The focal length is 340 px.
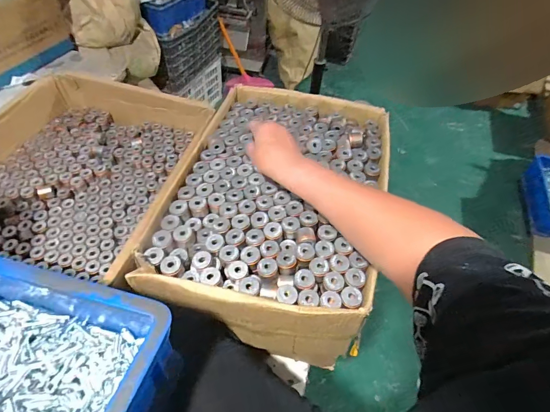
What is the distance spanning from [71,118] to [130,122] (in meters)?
0.12

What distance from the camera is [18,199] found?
2.007 ft

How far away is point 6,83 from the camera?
41.36 inches

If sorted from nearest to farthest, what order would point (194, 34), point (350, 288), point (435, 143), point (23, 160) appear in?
point (350, 288)
point (23, 160)
point (194, 34)
point (435, 143)

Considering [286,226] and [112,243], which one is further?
[112,243]

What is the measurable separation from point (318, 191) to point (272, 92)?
0.34 meters

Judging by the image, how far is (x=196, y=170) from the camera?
57.7 centimetres

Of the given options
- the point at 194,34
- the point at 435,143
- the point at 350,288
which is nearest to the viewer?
the point at 350,288

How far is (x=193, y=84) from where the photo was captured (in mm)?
1833

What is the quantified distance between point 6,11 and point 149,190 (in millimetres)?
791

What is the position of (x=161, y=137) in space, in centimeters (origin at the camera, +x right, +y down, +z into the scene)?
(-23.8, -14.4, 72.3)

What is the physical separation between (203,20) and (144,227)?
1516 mm

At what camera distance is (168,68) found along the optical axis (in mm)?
1581

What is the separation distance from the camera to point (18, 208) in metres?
0.61

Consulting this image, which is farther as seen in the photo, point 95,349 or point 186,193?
point 186,193

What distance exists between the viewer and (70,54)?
117.7 cm

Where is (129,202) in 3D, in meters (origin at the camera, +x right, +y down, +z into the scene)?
(-0.271, -0.007, 0.641)

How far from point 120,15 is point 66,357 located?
4.119ft

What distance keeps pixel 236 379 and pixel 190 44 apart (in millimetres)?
1579

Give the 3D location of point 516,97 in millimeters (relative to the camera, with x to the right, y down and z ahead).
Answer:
(1610, -725, 2246)

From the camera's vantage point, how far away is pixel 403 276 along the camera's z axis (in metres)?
0.37

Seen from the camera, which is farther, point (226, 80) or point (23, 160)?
point (226, 80)

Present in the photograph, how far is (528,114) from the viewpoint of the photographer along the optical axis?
220.6 centimetres
